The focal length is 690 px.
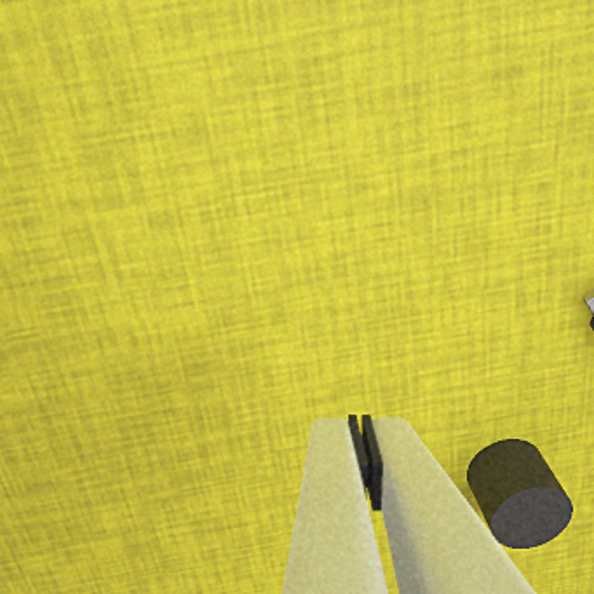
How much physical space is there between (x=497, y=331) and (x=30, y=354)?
16.3 centimetres

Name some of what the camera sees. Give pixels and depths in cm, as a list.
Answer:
- cap [518, 493]: 25.3 cm

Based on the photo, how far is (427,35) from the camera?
0.652 feet

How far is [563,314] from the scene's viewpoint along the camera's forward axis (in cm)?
25.1

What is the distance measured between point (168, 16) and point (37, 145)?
53 millimetres

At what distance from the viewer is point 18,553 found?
10.81 inches

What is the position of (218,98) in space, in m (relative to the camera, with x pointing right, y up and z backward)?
(-0.023, 0.058, -0.200)

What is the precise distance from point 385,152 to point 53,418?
0.148 meters

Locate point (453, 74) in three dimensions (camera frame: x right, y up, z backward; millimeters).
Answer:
(46, 66, -205)

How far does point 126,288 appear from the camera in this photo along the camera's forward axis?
22.5 cm

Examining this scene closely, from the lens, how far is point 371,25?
195mm

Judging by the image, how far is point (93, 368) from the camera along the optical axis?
23.8cm

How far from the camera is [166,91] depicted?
0.197m

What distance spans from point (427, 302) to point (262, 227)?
0.065m

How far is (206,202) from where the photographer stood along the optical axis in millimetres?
215
